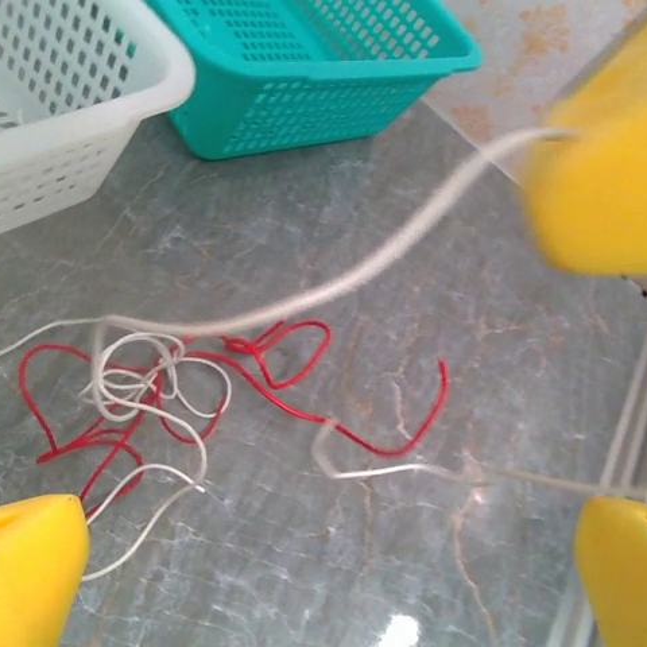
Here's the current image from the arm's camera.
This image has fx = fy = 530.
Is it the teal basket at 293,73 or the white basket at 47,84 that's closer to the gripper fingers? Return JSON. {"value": "teal basket"}
